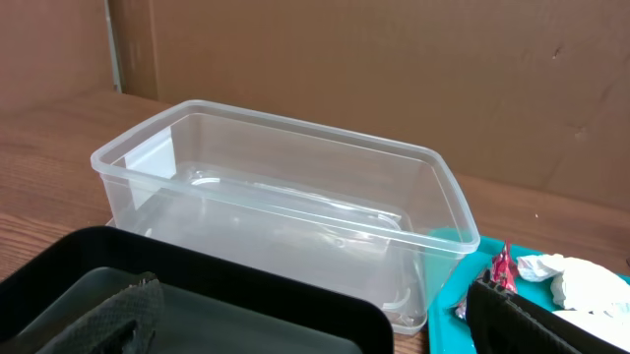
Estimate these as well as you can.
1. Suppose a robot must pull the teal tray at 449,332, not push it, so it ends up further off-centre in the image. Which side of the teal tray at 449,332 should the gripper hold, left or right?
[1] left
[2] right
2
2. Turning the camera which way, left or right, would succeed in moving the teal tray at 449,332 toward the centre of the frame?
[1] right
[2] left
1
